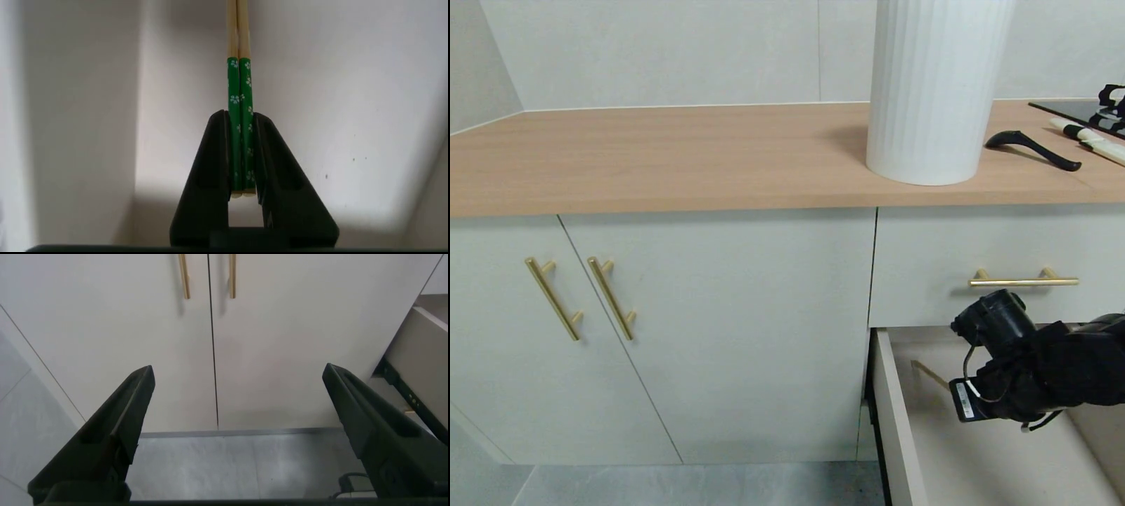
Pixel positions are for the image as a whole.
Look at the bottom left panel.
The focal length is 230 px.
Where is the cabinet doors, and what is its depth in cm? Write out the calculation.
Location: (209, 337)
Edges: (31, 343), (212, 343)
Apparent size = 212 - 31 = 181 px
Actual size: about 35.9 cm
Depth = focal length * actual size / apparent size = 230 * 35.9 / 181 = 45.6 cm
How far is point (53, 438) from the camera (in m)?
0.540
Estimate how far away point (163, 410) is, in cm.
59.5
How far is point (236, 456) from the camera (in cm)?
72.0
